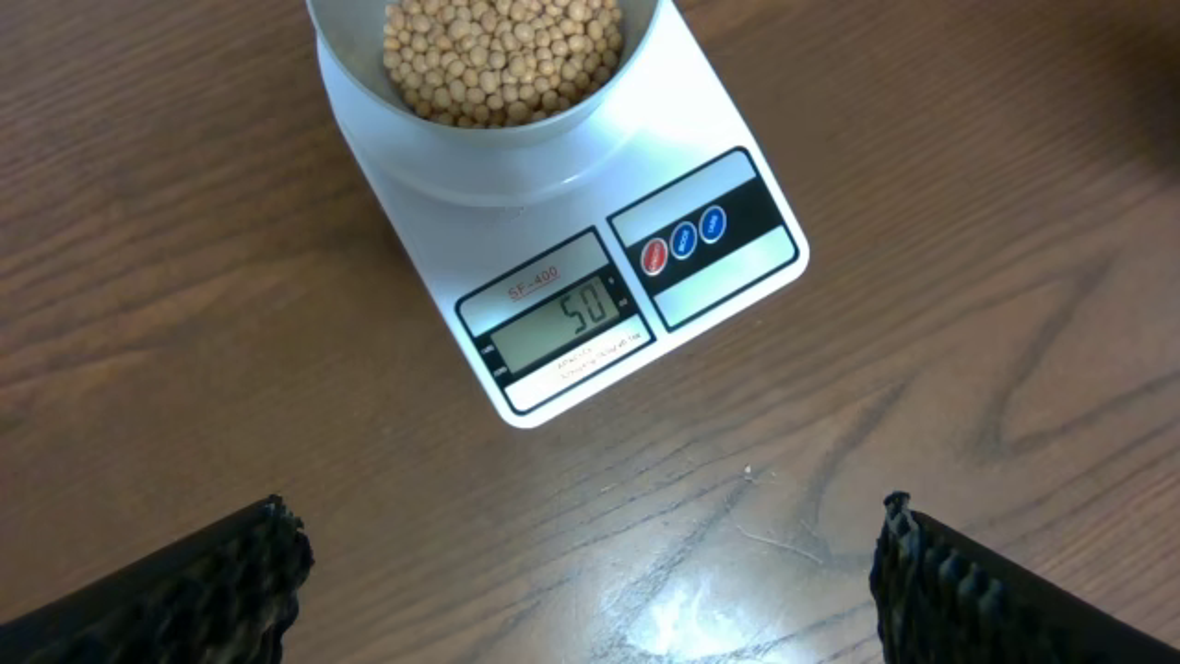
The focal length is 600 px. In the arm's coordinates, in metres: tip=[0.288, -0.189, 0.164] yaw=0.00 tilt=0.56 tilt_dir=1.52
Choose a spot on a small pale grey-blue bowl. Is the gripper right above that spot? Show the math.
Small pale grey-blue bowl: at (476, 157)
Where the gripper would land: (579, 451)
Gap right in the picture ≈ -0.040 m
Gap up in the picture ≈ 0.111 m
Picture right, in the arm's axes = (cos(yaw), sin(yaw)) = (cos(0.00), sin(0.00)) = (1.000, 0.000)
Picture up, in the arm's axes = (-sin(yaw), cos(yaw)) = (0.000, 1.000)
Move = gap right · picture right + gap up · picture up = -0.040 · (1.000, 0.000) + 0.111 · (0.000, 1.000) = (-0.040, 0.111) m
New position = tip + move = (0.288, -0.189) + (-0.040, 0.111) = (0.248, -0.078) m
Distance to move = √((-0.040)² + 0.111²) = 0.118 m
Lined up (within 0.02 m)? 0.118 ≥ 0.02, so no
